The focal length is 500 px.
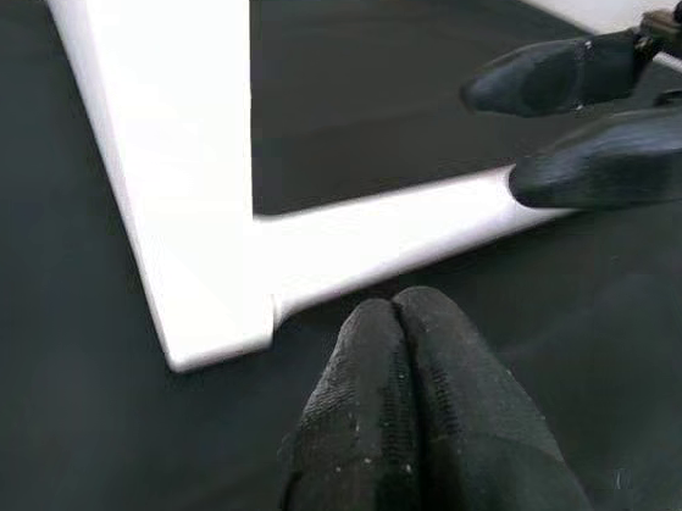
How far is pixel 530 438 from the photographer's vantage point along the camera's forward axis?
0.06 metres

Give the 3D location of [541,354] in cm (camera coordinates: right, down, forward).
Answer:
(9.7, 4.8, 23.7)

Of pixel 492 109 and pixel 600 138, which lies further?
pixel 492 109

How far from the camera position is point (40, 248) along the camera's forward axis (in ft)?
0.82

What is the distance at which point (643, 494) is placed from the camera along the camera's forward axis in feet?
0.65

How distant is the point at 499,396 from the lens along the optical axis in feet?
0.21

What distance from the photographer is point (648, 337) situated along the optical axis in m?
0.25

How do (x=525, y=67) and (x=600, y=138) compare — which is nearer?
(x=600, y=138)

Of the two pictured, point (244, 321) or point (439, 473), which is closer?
point (439, 473)

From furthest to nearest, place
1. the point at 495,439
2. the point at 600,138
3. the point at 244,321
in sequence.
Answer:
the point at 244,321 > the point at 600,138 > the point at 495,439

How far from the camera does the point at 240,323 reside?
0.20m

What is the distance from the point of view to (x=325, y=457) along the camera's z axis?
0.06 m

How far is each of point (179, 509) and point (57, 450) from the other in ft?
0.17

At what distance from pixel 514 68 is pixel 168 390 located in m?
0.20

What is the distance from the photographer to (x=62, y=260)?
0.25 m

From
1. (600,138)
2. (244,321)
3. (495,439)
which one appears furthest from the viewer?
(244,321)

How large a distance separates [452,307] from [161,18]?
10.7 centimetres

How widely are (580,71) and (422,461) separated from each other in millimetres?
203

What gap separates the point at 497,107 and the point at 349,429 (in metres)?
0.19

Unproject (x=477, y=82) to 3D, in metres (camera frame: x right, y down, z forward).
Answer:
(0.060, -0.075, 0.213)

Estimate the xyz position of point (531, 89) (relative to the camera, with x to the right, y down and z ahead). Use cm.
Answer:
(8.3, -7.2, 21.1)

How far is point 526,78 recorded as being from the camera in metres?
0.21

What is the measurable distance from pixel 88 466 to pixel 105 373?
0.122 feet
